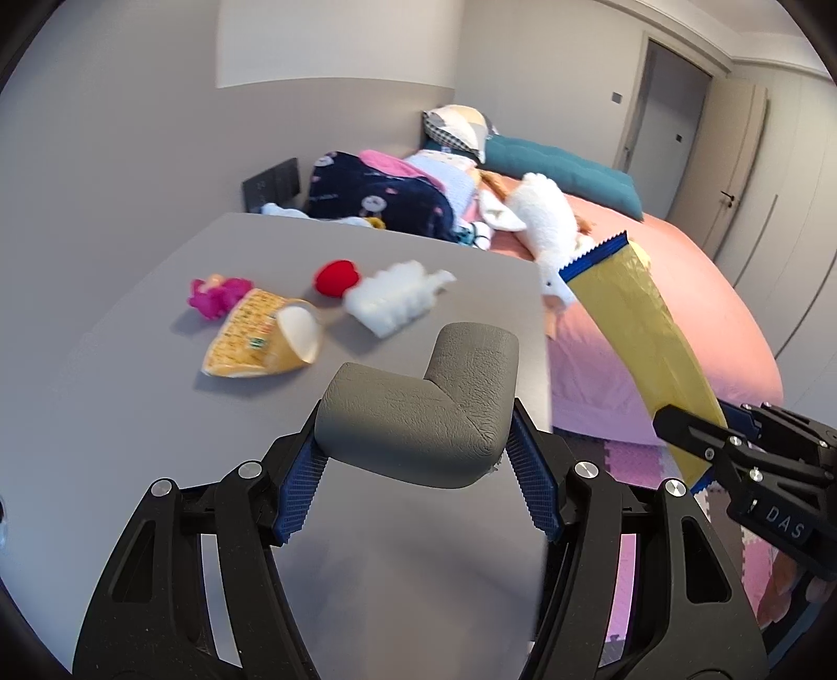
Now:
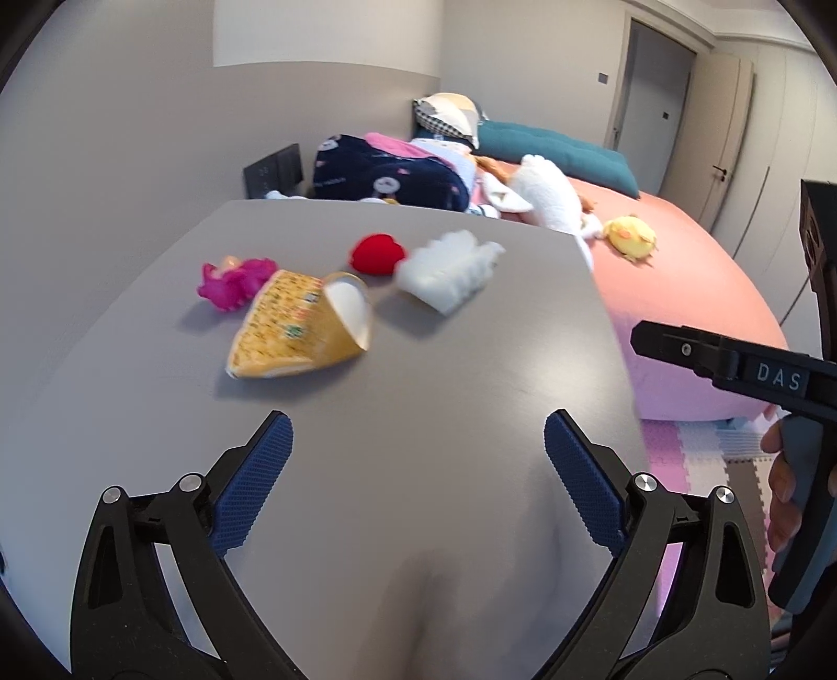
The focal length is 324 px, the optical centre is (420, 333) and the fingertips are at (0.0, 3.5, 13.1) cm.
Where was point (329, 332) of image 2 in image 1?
[278, 348]
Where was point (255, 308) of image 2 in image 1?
[229, 321]
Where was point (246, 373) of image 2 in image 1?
[217, 373]
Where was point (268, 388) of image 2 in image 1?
[233, 386]
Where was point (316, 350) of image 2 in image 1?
[268, 361]
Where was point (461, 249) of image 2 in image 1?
[407, 279]
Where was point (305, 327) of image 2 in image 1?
[266, 339]
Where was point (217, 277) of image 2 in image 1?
[203, 291]
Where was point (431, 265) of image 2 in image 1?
[375, 293]
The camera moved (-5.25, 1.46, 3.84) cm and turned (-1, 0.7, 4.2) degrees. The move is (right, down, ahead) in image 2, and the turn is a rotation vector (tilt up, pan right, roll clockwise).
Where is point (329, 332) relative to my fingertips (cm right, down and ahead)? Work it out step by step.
Match in image 1: (278, 348)
Lens distortion: too large to triangulate
Depth by eye ≈ 17.6 cm
Right of the camera ≈ -5.1 cm
Down from the camera ≈ 0.0 cm
Offset = (right, down, depth) - fingertips = (-5.1, 0.0, 17.6) - (0.0, 3.5, 13.1) = (-5.1, -3.5, 4.5) cm
Would closing now pinch that exact spot? no
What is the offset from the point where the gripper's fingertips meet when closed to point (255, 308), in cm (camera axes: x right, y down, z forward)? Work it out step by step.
Match in image 1: (229, 321)
Lens distortion: too large to triangulate
Depth by eye ≈ 20.6 cm
Right of the camera ≈ -11.6 cm
Down from the camera ≈ -1.8 cm
Offset = (right, down, depth) - fingertips = (-11.6, -1.8, 20.6) - (0.0, 3.5, 13.1) = (-11.6, -5.3, 7.5) cm
Would closing now pinch that exact spot? no
